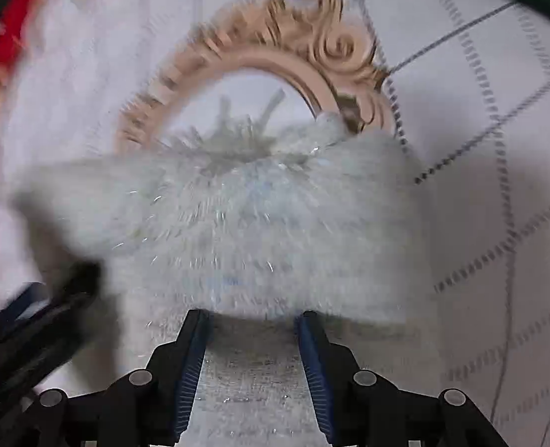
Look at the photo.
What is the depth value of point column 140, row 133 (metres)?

The depth is 0.231 metres.

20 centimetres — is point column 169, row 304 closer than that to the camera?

yes

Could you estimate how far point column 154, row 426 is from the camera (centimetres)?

Roughly 5.8 centimetres from the viewpoint.

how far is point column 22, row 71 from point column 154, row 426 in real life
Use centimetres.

Best guess: 53.1 centimetres.

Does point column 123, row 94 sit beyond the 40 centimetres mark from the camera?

no

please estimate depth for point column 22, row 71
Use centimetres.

Depth: 31.0 centimetres.

